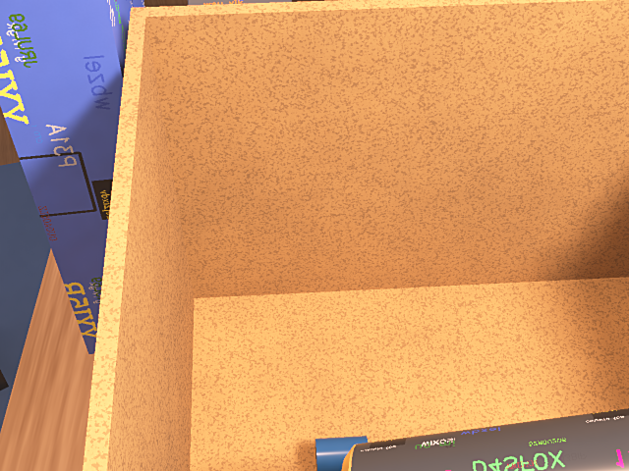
How far off is point column 485, row 182 from whoever took this picture?
1. 51 centimeters 2. 24 centimeters 3. 108 centimeters 4. 11 centimeters
Answer: 1
depth from camera for the cylinder seen at column 334, row 451
1. 34 centimeters 2. 49 centimeters
Answer: 2
Point column 553, row 389 from point column 527, row 156, distance?
1. 55 centimeters 2. 35 centimeters 3. 22 centimeters 4. 14 centimeters
Answer: 4
what depth is point column 94, row 298 at
1. 73 centimeters 2. 51 centimeters 3. 35 centimeters 4. 105 centimeters
Answer: 2
Camera-to-point column 101, row 243 range?
1. 96 centimeters 2. 67 centimeters 3. 47 centimeters 4. 33 centimeters
Answer: 3
In this photo, does point column 406, row 97 lie less than 60 centimeters from the point the shot was taken from?
1. Yes 2. No
Answer: 1
Tell me the distance between the camera and point column 67, row 422.
1. 31 centimeters 2. 52 centimeters 3. 148 centimeters 4. 88 centimeters
Answer: 2
